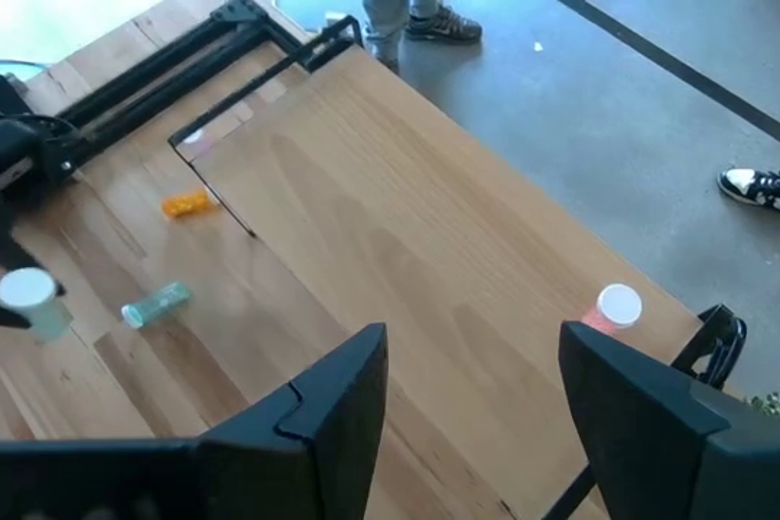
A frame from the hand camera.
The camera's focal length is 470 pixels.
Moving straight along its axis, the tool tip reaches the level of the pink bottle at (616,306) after 167 mm.
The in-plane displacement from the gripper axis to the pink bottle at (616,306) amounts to 101 mm right and 74 mm down.
